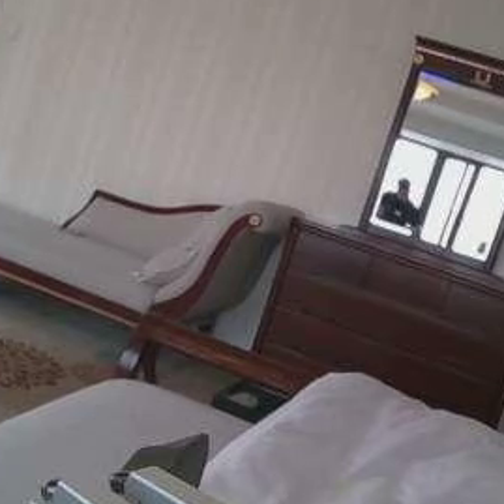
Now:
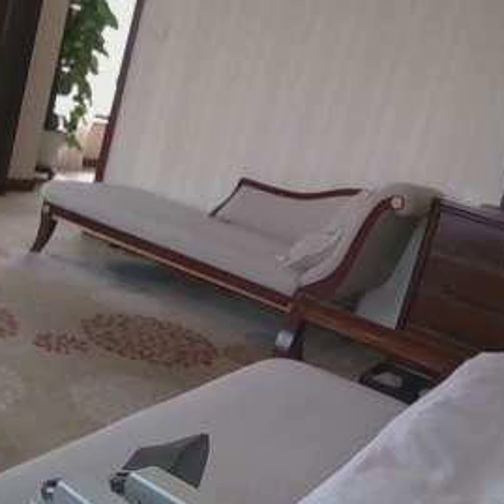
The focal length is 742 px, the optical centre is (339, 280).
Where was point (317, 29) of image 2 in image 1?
[179, 41]
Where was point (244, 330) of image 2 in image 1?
[94, 349]
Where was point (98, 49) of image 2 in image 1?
out of view
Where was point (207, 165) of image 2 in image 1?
[59, 175]
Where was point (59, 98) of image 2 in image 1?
out of view
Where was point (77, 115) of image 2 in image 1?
out of view
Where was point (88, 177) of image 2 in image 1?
out of view
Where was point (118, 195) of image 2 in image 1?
out of view
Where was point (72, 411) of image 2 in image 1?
out of view
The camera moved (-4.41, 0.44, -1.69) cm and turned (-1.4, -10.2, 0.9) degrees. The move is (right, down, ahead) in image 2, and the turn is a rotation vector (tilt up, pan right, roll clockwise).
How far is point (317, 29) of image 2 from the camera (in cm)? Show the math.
Same point in image 1: (179, 41)
Lens distortion: small
Corrected for the turn = (179, 41) rotated by (1.4, 10.2, -0.9) degrees = (309, 28)
Parallax in x = 309 - 317 = -8 px, too small to triangulate
Estimated depth ≈ 393.8 cm
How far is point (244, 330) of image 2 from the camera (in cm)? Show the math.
Same point in image 1: (94, 349)
Lens distortion: small
Corrected for the turn = (94, 349) rotated by (1.4, 10.2, -0.9) degrees = (235, 331)
Parallax in x = 235 - 244 = -9 px, too small to triangulate
Estimated depth ≈ 345.2 cm
